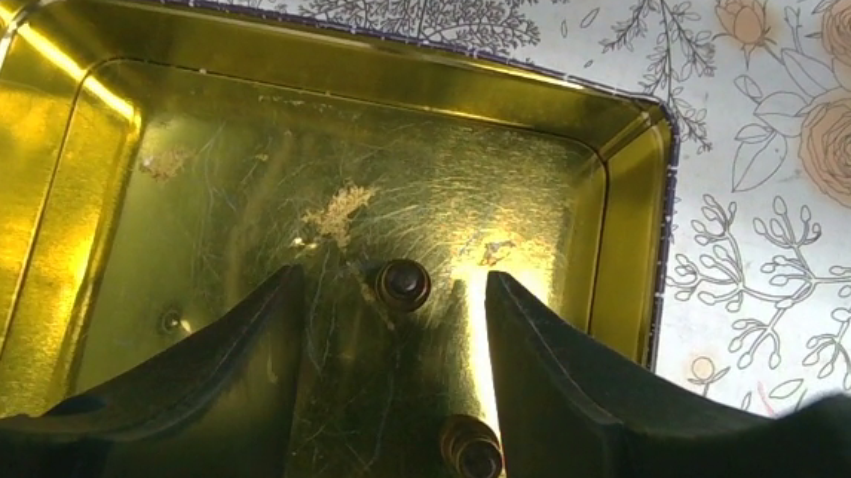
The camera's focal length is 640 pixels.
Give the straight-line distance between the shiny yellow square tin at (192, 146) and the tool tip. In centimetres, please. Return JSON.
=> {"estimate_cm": 8.8}
